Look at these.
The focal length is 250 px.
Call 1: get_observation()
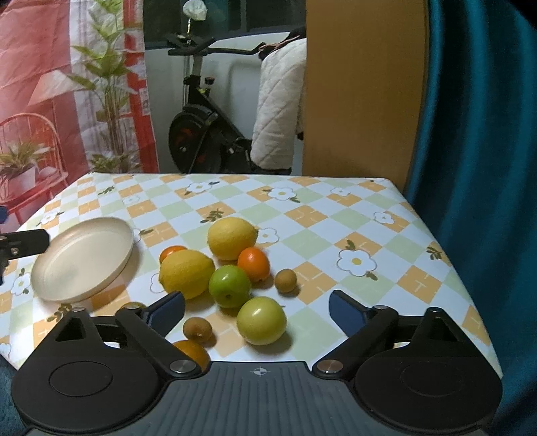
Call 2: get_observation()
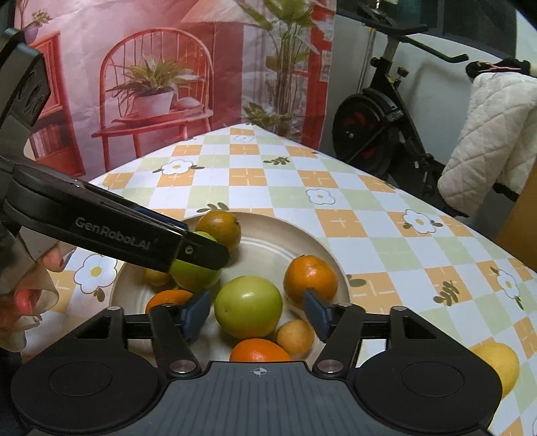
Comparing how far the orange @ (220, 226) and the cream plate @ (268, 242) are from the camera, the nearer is the orange.
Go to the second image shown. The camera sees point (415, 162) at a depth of 27.9 inches.
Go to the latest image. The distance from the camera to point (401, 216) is 12.6 inches.
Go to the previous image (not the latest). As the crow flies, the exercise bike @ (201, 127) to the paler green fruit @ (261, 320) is 49.3 inches.
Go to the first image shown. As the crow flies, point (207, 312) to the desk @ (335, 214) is 10.9 inches.
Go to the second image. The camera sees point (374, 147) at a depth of 41.9 inches.
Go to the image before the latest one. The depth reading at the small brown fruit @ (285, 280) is 11.0 inches.
